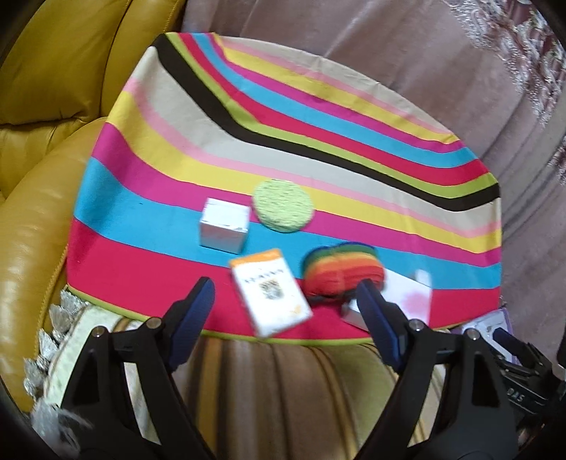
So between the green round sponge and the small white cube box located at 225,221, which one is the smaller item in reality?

The small white cube box

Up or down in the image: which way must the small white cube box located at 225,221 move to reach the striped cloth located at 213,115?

Up

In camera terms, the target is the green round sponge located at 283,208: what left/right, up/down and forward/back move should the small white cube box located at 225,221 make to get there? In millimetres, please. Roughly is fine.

52mm to the right, then 15mm up, then 67mm forward

